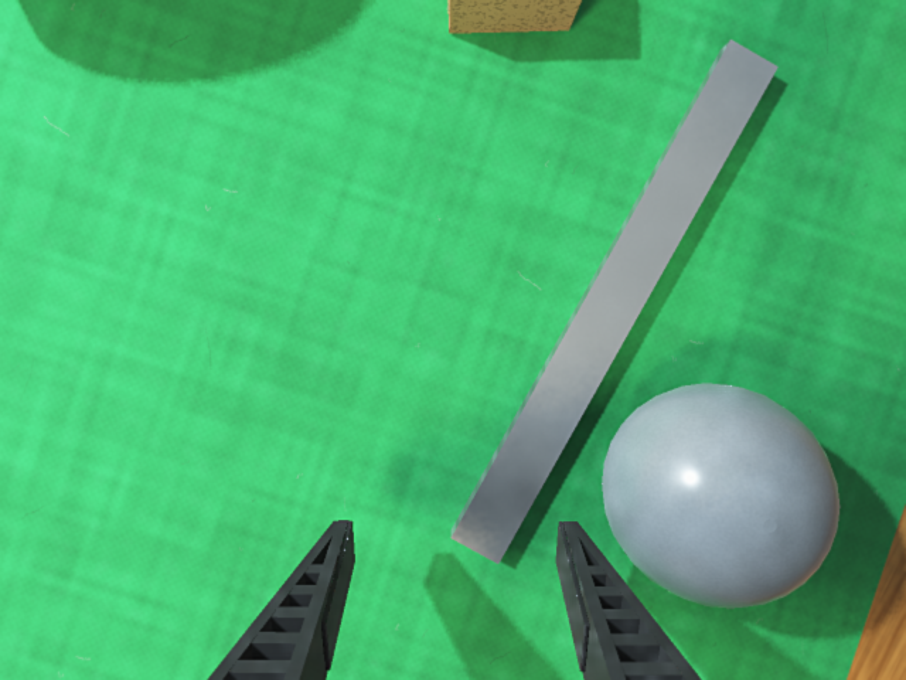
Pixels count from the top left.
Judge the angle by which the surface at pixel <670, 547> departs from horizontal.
48°.
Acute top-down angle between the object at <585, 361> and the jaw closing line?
61°.
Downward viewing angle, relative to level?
88°.
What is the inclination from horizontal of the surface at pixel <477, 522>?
0°.
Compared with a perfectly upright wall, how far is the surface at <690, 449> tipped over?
41°.
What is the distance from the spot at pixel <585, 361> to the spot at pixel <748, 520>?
6 cm.
